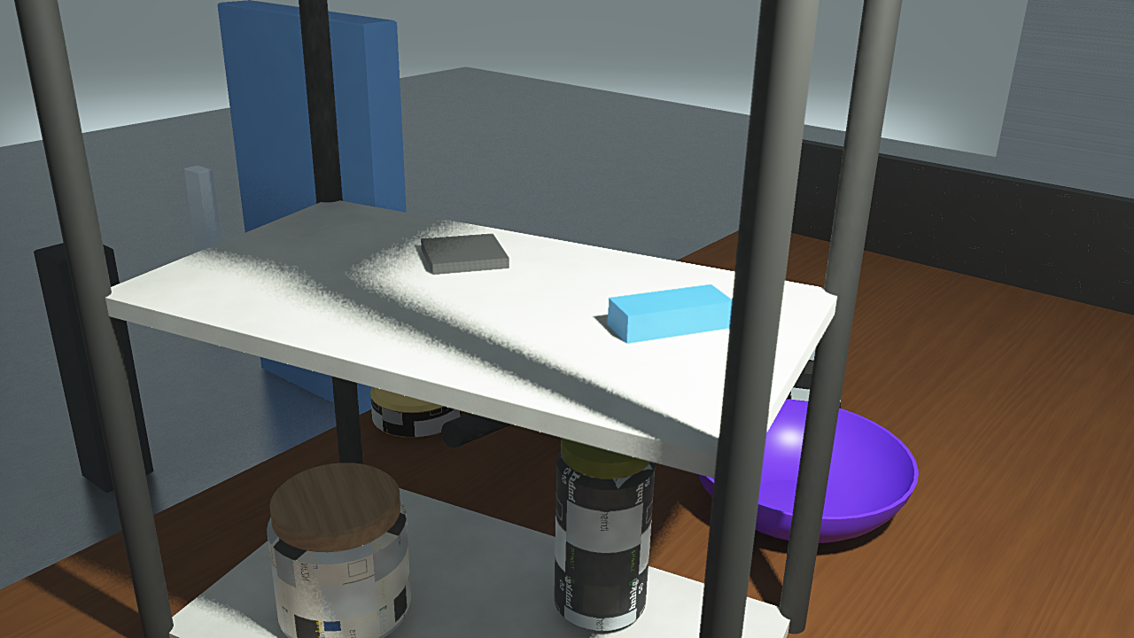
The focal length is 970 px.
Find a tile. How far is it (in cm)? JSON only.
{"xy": [464, 253], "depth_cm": 60.2}
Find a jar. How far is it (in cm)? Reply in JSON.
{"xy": [601, 535], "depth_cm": 61.5}
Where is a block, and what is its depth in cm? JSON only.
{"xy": [669, 313], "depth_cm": 50.6}
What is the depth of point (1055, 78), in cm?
357.1
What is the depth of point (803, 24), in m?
0.32
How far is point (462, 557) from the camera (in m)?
0.72
